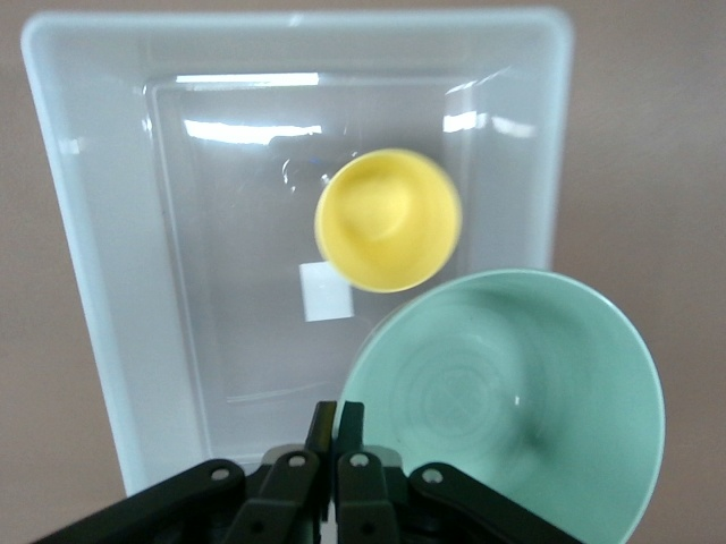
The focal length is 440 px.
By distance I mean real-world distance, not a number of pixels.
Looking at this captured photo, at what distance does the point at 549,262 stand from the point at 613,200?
0.066 metres

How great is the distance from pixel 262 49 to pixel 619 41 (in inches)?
9.69

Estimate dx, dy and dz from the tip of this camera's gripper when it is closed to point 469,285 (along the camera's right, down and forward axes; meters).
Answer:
(0.051, -0.059, 0.010)

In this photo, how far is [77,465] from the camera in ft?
1.170

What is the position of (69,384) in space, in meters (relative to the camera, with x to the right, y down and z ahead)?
(-0.229, 0.083, 0.337)

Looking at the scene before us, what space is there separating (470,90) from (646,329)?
248 mm

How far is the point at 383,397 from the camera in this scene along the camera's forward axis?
0.647 feet

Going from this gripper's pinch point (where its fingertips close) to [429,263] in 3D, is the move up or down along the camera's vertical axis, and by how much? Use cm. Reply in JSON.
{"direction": "up", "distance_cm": 7.0}

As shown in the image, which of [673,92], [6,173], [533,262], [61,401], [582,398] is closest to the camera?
[582,398]

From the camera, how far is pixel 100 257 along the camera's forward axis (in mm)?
233

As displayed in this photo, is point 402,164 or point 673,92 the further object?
point 673,92

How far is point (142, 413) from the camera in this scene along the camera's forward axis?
271 mm

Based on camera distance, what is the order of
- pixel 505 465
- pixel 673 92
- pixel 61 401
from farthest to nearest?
pixel 61 401 → pixel 673 92 → pixel 505 465

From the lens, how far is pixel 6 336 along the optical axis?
0.321 m

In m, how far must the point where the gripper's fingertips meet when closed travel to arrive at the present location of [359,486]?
0.064

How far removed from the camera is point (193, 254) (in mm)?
318

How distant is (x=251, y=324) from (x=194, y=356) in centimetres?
5.2

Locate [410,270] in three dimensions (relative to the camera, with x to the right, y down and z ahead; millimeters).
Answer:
(26, -4, 262)

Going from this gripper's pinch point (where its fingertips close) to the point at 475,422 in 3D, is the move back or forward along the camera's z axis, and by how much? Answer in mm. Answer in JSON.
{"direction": "forward", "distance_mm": 45}

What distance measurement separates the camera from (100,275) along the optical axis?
23.3 centimetres

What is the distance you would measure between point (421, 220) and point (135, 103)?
0.201m

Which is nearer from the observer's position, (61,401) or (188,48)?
(188,48)

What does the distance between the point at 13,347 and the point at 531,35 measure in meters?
0.400

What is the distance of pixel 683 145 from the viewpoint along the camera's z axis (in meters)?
0.327

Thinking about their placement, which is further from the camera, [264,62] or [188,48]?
[264,62]

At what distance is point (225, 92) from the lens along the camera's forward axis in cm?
29.0

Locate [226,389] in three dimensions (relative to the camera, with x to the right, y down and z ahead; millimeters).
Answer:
(-112, 90, 350)
